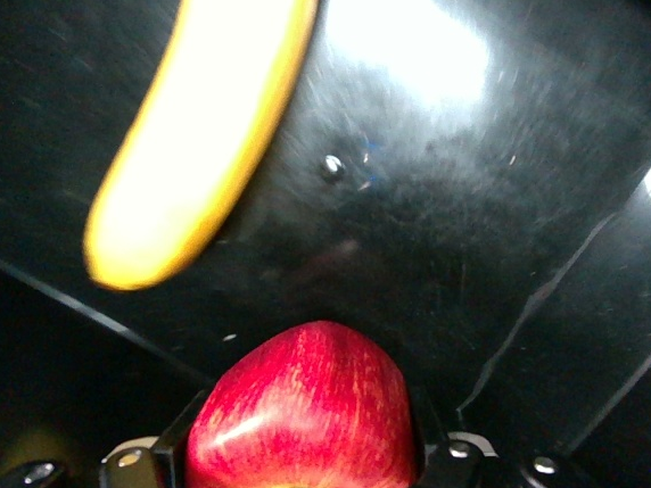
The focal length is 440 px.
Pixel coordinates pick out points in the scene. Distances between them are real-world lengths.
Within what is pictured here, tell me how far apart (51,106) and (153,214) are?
7.5cm

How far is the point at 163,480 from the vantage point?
10.6 cm

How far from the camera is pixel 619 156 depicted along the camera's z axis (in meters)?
0.156

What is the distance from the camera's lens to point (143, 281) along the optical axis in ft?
0.547

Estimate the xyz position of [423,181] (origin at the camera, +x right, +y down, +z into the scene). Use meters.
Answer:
(0.038, -0.024, 0.167)

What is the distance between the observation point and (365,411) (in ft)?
0.373

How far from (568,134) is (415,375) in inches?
4.51

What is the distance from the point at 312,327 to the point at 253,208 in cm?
6.3

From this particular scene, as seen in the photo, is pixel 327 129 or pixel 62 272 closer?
pixel 327 129

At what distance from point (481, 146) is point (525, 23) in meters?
0.044

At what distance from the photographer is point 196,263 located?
0.189 metres

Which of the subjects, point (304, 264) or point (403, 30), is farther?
point (304, 264)

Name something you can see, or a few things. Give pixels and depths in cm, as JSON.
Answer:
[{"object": "streaked red apple", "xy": [299, 412], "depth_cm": 11.0}]

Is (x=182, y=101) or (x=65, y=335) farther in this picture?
(x=65, y=335)

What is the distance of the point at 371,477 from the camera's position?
0.353ft

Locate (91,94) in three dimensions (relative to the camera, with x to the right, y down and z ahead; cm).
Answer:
(-9.2, -5.9, 17.5)

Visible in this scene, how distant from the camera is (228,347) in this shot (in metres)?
0.198

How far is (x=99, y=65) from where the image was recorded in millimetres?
172
